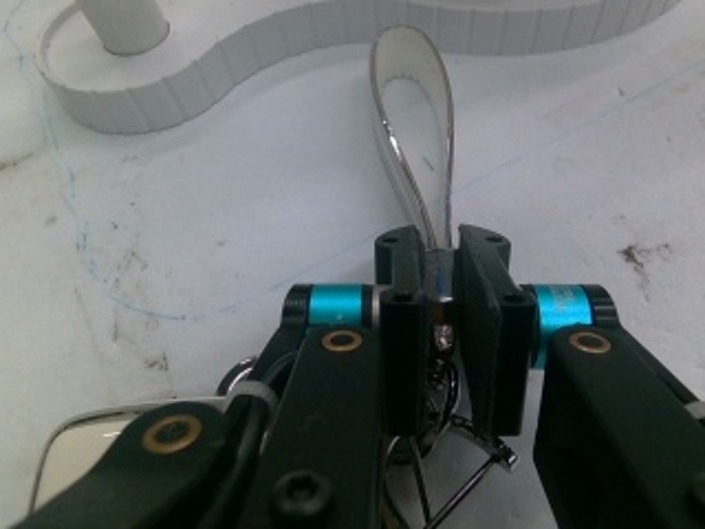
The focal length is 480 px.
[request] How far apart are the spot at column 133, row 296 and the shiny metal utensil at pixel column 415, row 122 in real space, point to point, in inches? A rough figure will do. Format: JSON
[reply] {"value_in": 4}
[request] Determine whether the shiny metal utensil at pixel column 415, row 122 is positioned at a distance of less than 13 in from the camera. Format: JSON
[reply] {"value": true}
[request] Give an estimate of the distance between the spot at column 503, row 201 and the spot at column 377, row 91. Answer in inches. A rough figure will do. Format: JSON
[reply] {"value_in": 2}
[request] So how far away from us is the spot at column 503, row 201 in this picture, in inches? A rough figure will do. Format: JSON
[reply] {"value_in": 5}
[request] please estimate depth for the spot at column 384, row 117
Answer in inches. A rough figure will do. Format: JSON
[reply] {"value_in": 5}
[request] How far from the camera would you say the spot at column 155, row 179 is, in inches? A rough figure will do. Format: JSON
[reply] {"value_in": 6}
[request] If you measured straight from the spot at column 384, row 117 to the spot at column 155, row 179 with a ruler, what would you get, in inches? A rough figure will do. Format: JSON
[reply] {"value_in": 3}
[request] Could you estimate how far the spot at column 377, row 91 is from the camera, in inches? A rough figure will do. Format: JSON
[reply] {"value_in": 6}
